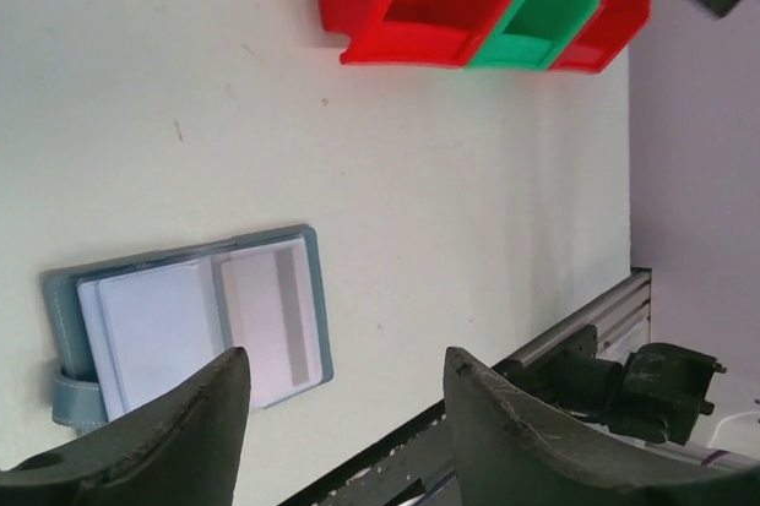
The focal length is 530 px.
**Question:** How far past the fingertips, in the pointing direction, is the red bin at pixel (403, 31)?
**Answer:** Looks like 244mm.

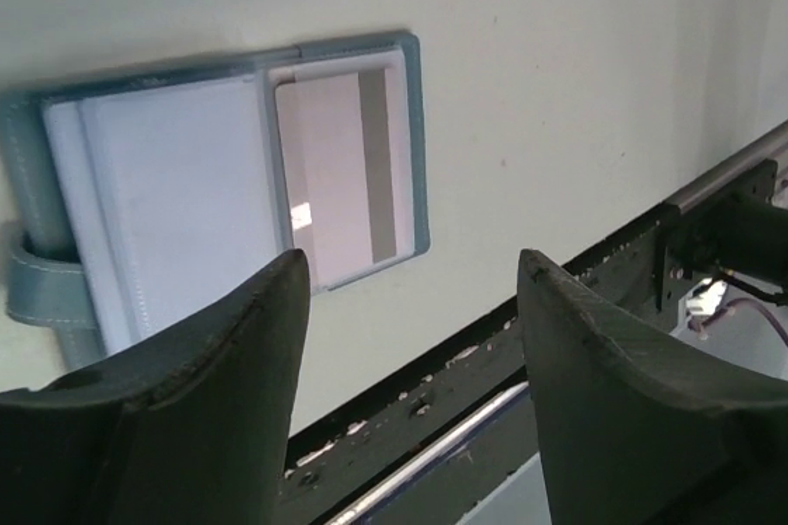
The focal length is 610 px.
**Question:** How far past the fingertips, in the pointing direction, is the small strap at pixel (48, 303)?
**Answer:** Looks like 9mm.

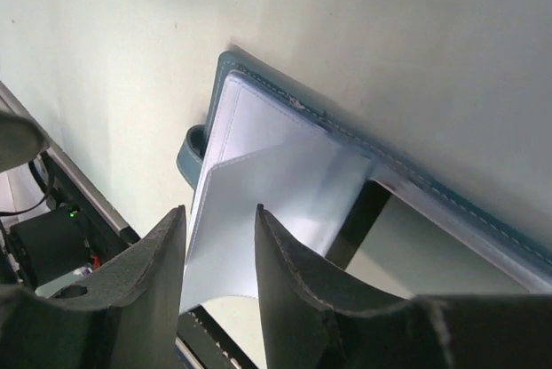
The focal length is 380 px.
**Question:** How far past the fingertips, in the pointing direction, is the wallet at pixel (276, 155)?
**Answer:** Looks like 12mm.

